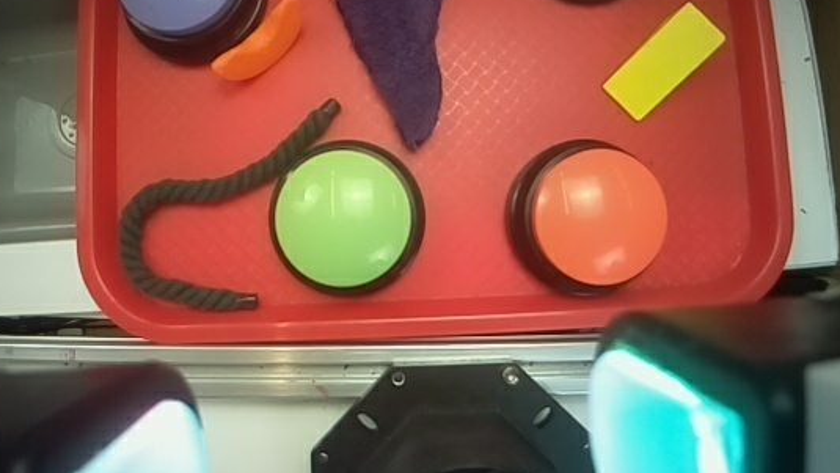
What's the grasp width for the yellow wedge at 663,62 in inches?

About 1.3 inches across.

I need to know which is nearer the camera, the yellow wedge at 663,62 or the green button at 346,214.

The green button is nearer.

Let me know the depth of the orange button at 600,217. (Unit: inches)

Estimated at 10.4 inches.

For this image, determine the depth of the red tray at 743,62. (Unit: inches)

Its depth is about 12.0 inches.

